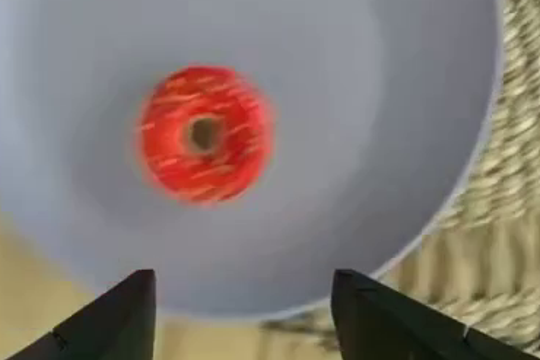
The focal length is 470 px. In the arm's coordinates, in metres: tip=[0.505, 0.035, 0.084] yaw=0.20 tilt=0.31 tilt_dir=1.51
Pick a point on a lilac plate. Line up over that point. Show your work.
Lilac plate: at (37, 131)
Where the gripper would land: (221, 252)
Error right in the image ≈ -0.069 m
Error up in the image ≈ 0.045 m
Image right, in the arm's axes = (cos(yaw), sin(yaw)) = (cos(0.20), sin(0.20)) = (0.980, 0.199)
Image up, in the arm's axes = (-sin(yaw), cos(yaw)) = (-0.199, 0.980)
Move = error right × image right + error up × image up = -0.069 × (0.980, 0.199) + 0.045 × (-0.199, 0.980) = (-0.077, 0.030) m
Target = tip + move = (0.505, 0.035) + (-0.077, 0.030) = (0.428, 0.065) m
Length of the move = √((-0.077)² + 0.030²) = 0.083 m
Lined up before the move (within 0.02 m)? 0.083 ≥ 0.02, so no
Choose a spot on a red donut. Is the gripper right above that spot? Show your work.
Red donut: at (205, 133)
Where the gripper would land: (221, 252)
Error right in the image ≈ -0.008 m
Error up in the image ≈ 0.043 m
Image right, in the arm's axes = (cos(yaw), sin(yaw)) = (cos(0.20), sin(0.20)) = (0.980, 0.199)
Image up, in the arm's axes = (-sin(yaw), cos(yaw)) = (-0.199, 0.980)
Move = error right × image right + error up × image up = -0.008 × (0.980, 0.199) + 0.043 × (-0.199, 0.980) = (-0.016, 0.041) m
Target = tip + move = (0.505, 0.035) + (-0.016, 0.041) = (0.489, 0.076) m
Length of the move = √((-0.016)² + 0.041²) = 0.044 m
Lined up (within 0.02 m)? 0.044 ≥ 0.02, so no
